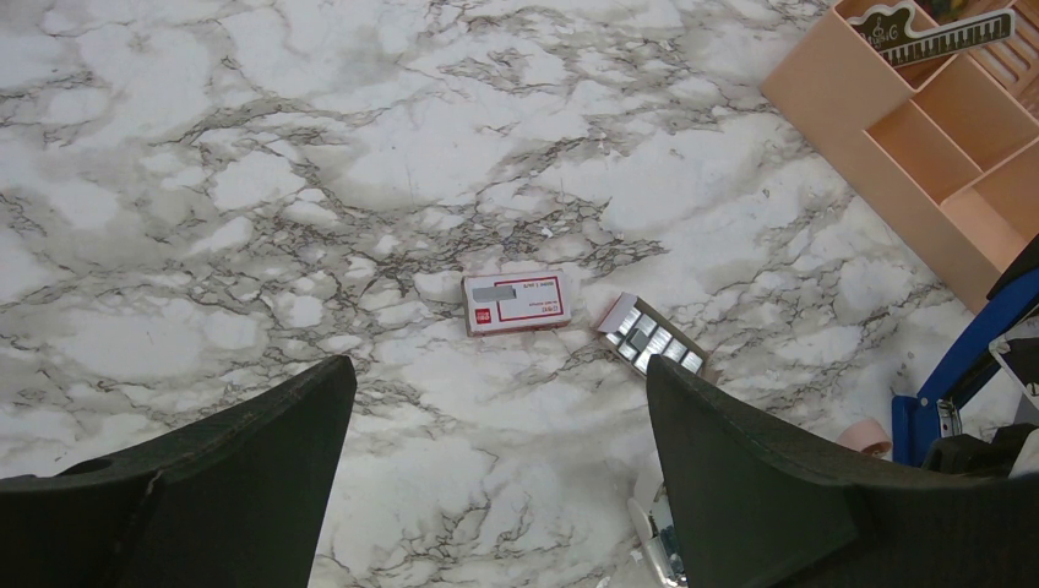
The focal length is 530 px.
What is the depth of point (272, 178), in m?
0.36
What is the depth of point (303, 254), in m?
0.35
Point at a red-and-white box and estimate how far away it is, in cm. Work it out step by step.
Pixel: (513, 300)
Endpoints: (466, 306), (569, 297)
Size in pixels = √((569 - 466)² + (306 - 297)²) = 103 px
Actual size ≈ 6.8 cm
Distance from the camera = focal length · actual size / size in pixels = 530 · 6.8 / 103 = 35.0 cm
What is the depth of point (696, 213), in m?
0.41
